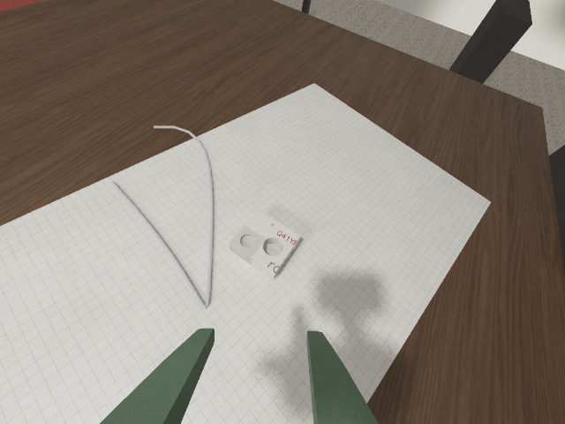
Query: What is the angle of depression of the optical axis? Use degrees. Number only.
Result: 56
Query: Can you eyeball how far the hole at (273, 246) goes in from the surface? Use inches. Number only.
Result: 0.6
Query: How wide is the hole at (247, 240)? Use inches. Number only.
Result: 0.7
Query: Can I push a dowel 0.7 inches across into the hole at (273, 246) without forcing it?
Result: Yes.
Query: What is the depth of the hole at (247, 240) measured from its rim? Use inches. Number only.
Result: 0.2
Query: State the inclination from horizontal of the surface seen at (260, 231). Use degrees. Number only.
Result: 0
